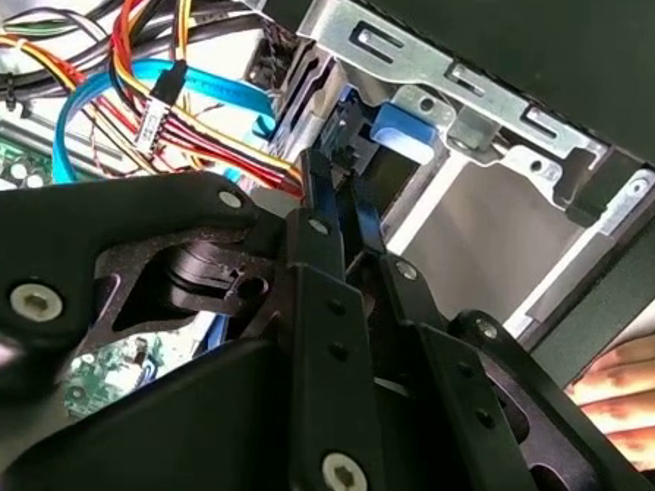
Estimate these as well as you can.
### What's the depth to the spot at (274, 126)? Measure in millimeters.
220 millimeters

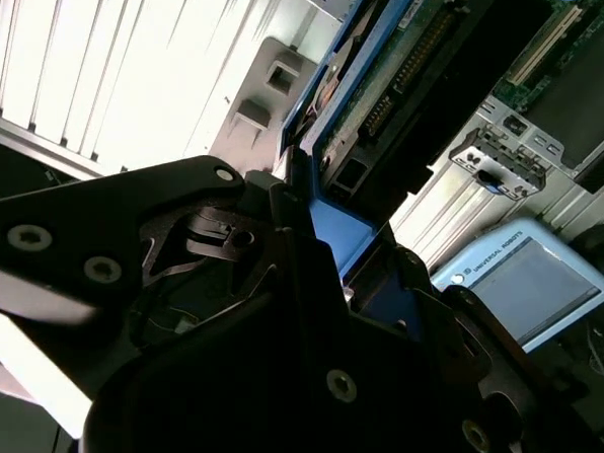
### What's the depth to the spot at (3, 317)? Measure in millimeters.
63 millimeters

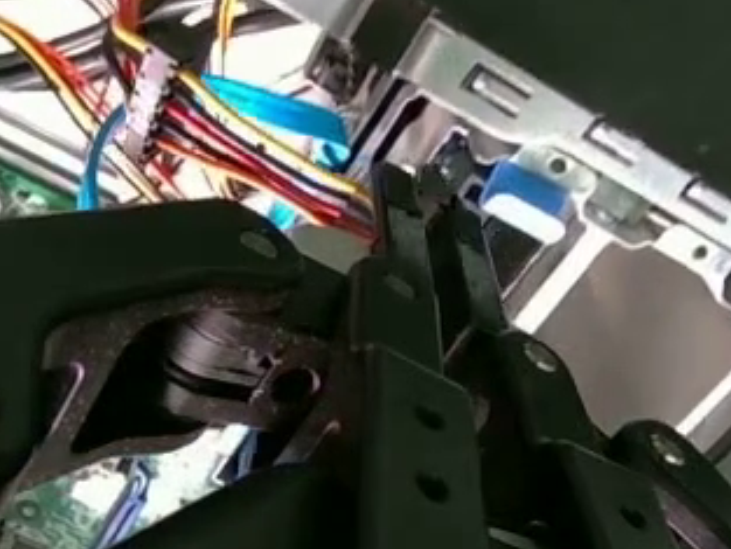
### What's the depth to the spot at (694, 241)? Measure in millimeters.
187 millimeters

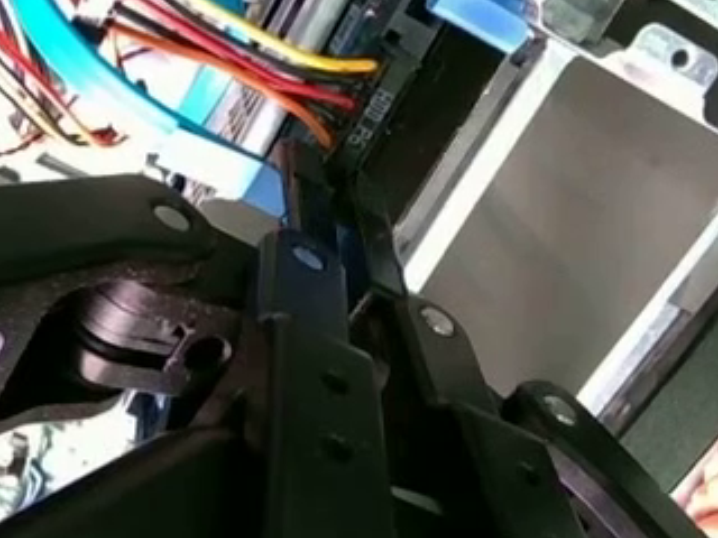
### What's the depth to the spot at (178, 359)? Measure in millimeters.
114 millimeters

